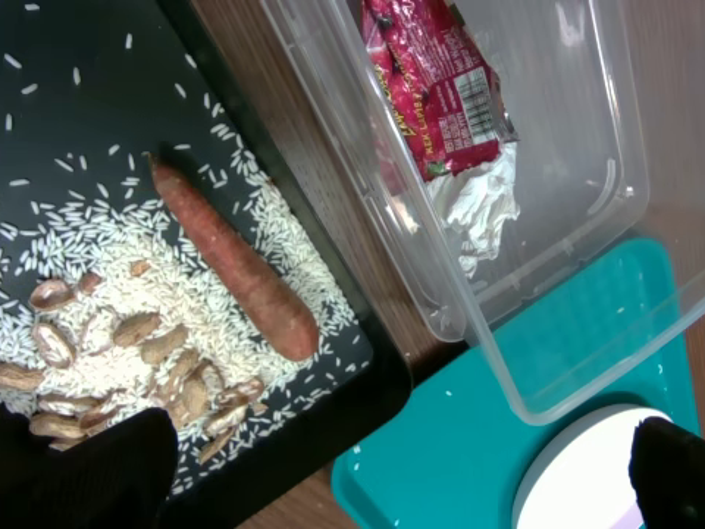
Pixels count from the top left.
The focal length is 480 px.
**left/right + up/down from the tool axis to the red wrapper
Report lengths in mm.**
About 14 mm right and 55 mm up.

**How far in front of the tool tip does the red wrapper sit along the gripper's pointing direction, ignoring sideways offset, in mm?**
Estimated 166 mm.

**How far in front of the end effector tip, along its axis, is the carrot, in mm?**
Looks like 144 mm.

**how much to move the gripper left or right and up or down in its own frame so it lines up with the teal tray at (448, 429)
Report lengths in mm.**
You'd move 33 mm right and 195 mm down.

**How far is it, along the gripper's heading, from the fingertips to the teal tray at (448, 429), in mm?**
196 mm.

